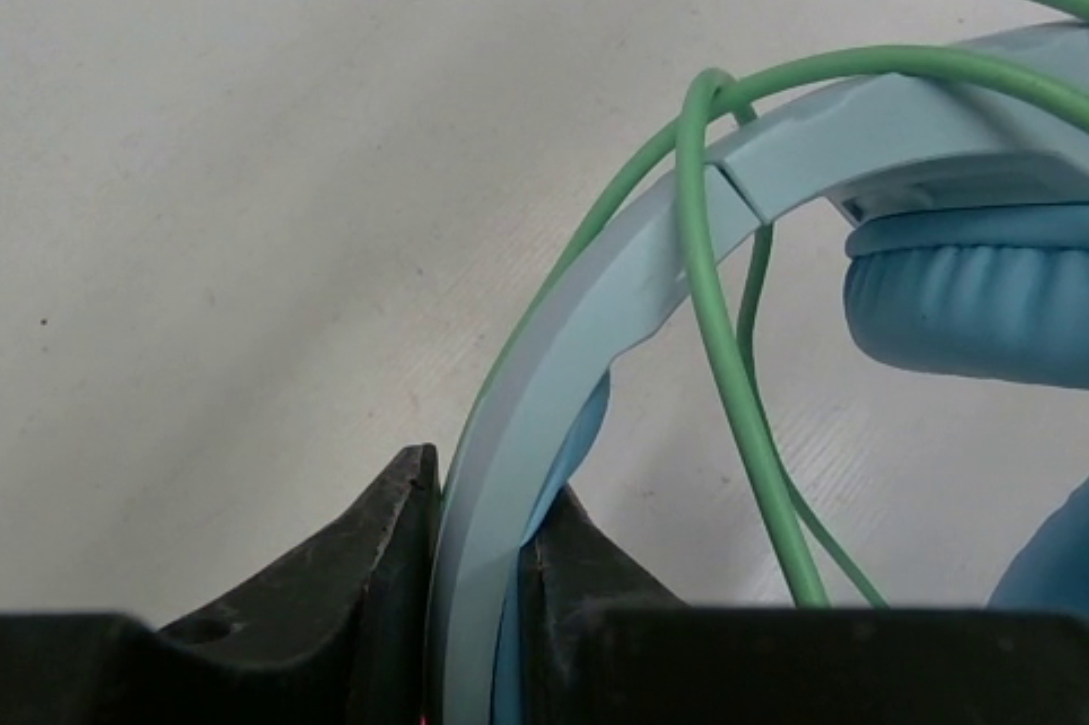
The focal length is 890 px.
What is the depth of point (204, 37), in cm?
39.1
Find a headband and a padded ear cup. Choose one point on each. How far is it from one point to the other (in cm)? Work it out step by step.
Headband: pixel (586, 310), depth ≈ 10.3 cm
Padded ear cup: pixel (1038, 303), depth ≈ 11.2 cm
Offset across the image ≈ 5.8 cm
Depth offset = 11.2 − 10.3 = 0.9 cm
Total distance = √(offset across the image² + depth offset²) = √(5.8² + 0.9²) = 5.9 cm
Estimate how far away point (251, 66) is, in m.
0.391
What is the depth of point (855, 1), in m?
0.423
